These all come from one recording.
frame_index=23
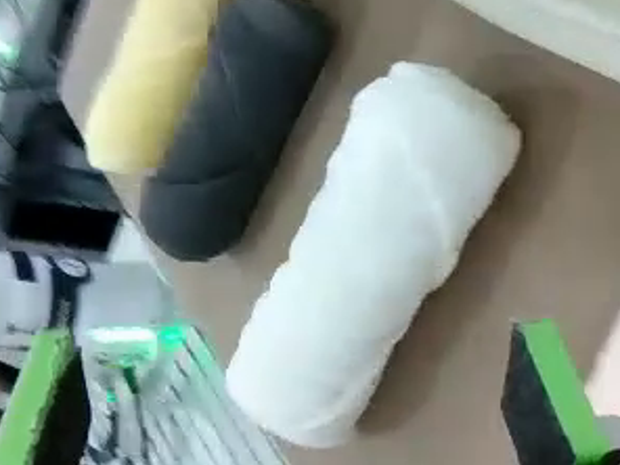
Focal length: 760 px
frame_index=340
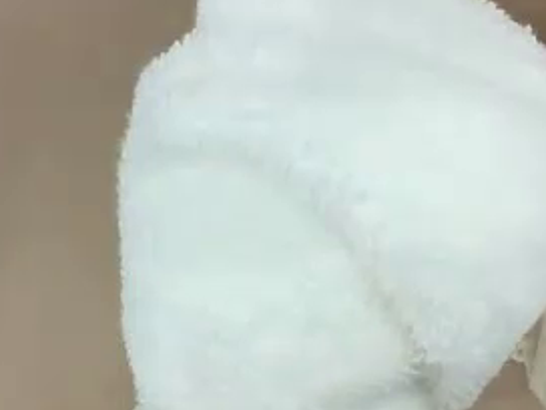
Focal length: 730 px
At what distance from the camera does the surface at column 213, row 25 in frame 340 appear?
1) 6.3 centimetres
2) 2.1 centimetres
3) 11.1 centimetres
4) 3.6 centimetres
3)
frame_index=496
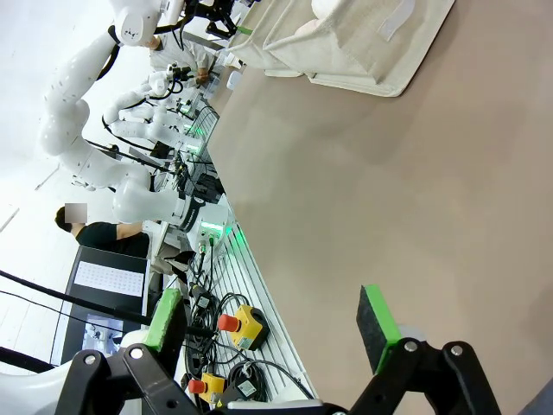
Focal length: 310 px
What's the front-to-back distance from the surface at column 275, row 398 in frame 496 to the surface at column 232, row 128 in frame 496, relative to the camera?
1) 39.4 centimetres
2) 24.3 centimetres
1)
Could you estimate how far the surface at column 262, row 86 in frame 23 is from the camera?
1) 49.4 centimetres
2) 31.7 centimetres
1)
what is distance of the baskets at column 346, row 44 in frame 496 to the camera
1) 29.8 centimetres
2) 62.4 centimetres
1)
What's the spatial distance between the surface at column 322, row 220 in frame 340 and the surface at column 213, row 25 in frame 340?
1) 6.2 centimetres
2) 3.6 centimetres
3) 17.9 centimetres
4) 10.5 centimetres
2)
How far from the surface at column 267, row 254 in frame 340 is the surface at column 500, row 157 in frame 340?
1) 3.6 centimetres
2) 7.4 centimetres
1)
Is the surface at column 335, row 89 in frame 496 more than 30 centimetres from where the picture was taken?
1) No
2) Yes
2)
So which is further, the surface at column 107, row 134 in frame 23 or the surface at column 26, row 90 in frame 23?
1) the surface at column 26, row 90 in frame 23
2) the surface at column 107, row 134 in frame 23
1)
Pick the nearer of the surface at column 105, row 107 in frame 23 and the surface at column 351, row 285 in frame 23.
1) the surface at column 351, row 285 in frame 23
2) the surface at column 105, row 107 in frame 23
1)
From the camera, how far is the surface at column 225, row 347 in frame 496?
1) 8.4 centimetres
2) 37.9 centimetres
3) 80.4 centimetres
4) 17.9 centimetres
3)
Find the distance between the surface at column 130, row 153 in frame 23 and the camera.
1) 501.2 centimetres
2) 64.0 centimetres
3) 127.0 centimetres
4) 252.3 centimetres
2)
